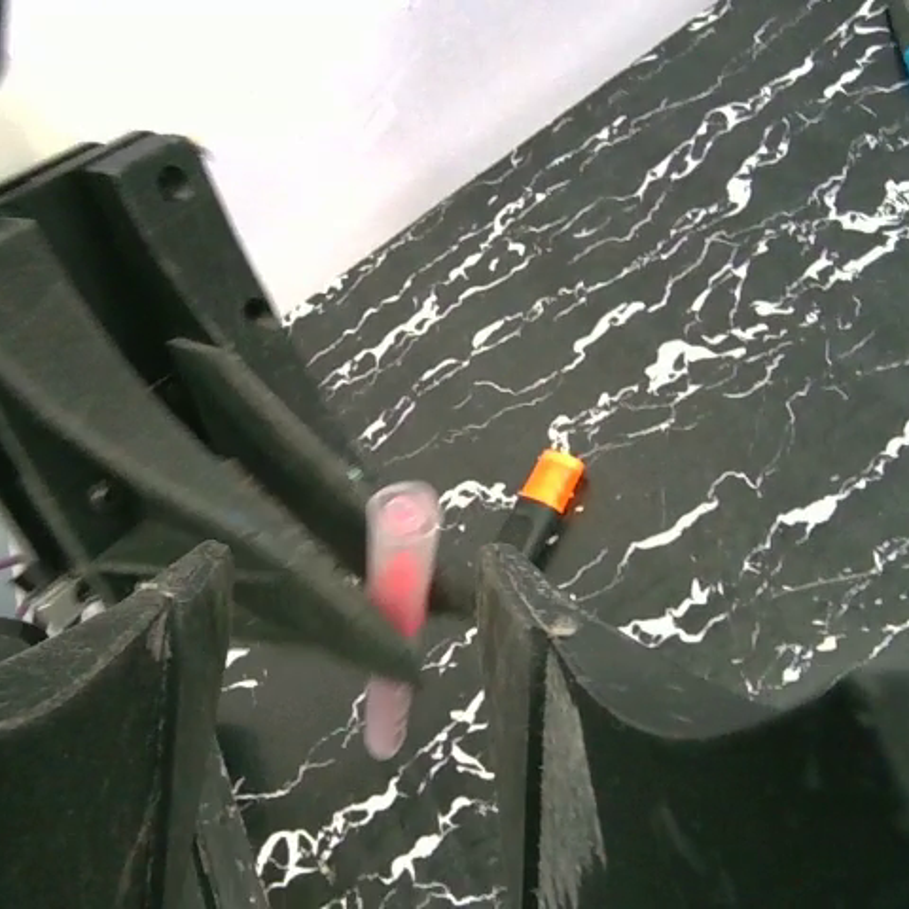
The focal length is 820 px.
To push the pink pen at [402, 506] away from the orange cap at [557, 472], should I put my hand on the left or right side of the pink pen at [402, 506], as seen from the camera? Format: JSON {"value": "right"}
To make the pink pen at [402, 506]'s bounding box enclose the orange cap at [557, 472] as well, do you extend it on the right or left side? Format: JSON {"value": "right"}
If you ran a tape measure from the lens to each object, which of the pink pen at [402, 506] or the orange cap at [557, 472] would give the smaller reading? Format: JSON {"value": "the pink pen"}
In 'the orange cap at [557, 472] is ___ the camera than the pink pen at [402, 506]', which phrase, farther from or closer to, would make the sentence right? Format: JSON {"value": "farther from"}
